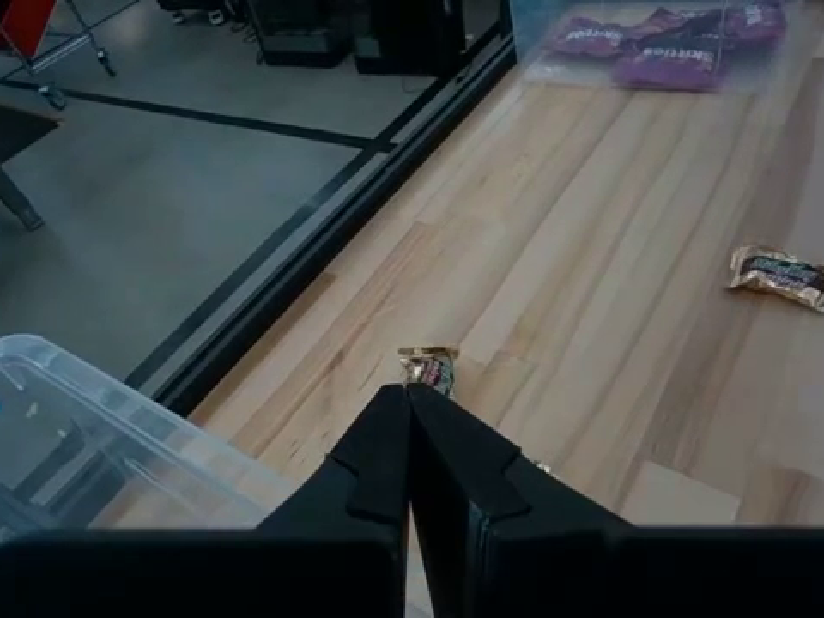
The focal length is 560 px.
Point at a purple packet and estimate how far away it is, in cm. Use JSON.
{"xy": [587, 36], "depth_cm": 48.7}
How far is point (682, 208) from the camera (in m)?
0.384
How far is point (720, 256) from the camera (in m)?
0.348
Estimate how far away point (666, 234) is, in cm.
37.2
